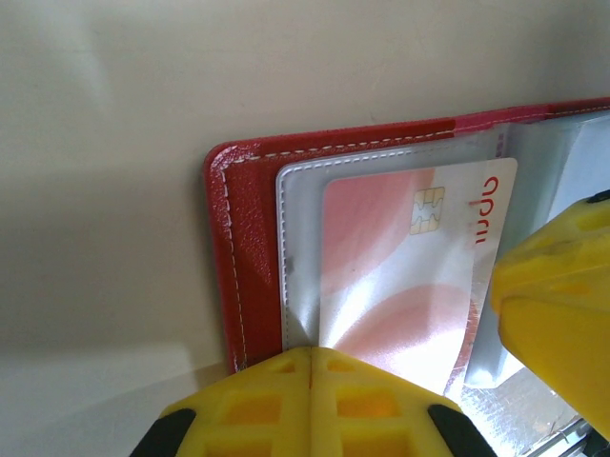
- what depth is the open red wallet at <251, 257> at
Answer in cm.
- Somewhere near 7.6 centimetres.
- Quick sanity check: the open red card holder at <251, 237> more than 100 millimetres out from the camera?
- no
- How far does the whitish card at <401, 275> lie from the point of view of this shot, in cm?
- Estimated at 9.6 centimetres.
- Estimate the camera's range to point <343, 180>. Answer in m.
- It's about 0.078 metres away.
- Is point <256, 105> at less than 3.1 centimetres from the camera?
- no
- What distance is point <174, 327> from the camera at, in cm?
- Looks like 7.9 centimetres.
